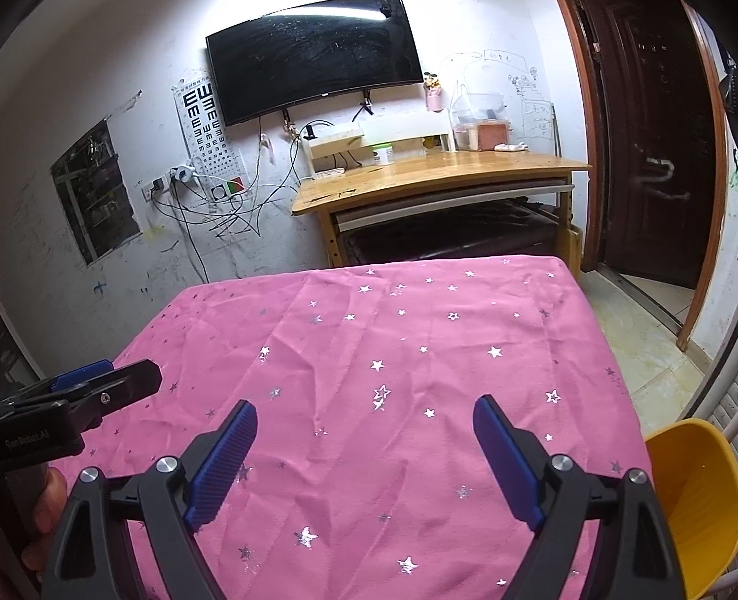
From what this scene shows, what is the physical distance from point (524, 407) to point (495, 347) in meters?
0.059

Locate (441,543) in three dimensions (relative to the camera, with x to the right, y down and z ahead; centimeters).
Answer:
(3.6, 11.5, 10.6)

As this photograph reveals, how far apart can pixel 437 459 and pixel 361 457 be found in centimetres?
4.4

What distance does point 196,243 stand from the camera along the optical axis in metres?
1.454

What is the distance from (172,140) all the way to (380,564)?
5.760ft

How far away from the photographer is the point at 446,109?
1.299 meters

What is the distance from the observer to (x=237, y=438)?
0.088m

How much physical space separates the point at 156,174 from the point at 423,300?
1.659 metres

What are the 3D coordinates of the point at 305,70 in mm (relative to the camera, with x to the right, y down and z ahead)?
(-282, -1074, 1083)

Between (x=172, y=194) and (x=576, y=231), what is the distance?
194.9 centimetres

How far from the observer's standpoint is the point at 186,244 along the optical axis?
1442mm

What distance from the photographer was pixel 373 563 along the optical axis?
0.103m

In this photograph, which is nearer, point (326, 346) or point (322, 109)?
point (326, 346)

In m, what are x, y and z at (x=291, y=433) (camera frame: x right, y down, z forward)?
(-0.052, 0.089, 0.183)

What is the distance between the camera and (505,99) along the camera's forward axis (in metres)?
1.324

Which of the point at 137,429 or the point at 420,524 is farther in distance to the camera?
the point at 137,429

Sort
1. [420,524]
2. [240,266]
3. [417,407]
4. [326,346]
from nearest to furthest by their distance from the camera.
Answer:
[420,524] → [417,407] → [326,346] → [240,266]

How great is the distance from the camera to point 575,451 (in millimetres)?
126

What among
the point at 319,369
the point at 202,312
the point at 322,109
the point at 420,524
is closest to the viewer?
the point at 420,524

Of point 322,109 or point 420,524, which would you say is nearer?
point 420,524

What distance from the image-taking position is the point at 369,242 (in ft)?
3.951

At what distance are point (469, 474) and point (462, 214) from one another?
4.184 ft

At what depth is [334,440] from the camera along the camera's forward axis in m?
0.173
